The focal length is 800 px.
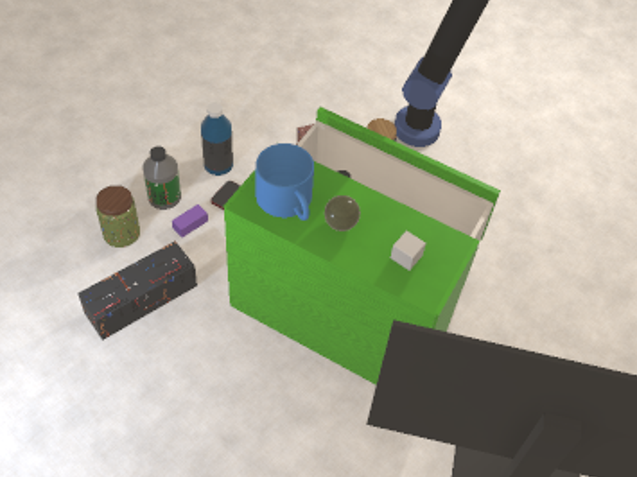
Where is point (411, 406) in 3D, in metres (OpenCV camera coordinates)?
(0.144, 0.255, 1.235)

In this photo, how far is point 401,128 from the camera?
1789mm

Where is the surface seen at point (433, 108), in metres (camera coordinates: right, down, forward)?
(0.255, -0.288, 1.739)

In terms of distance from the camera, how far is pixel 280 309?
1.447 m

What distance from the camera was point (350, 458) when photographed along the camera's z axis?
4.560 ft

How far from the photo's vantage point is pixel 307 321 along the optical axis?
142.8 centimetres

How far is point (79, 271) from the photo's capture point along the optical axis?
157.4cm

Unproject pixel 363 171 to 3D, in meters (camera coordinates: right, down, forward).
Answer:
(0.085, -0.127, 1.488)

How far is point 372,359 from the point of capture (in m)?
1.404

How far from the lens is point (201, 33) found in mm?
1982

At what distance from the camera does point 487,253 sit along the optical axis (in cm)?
164.6

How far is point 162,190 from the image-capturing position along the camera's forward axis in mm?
1617
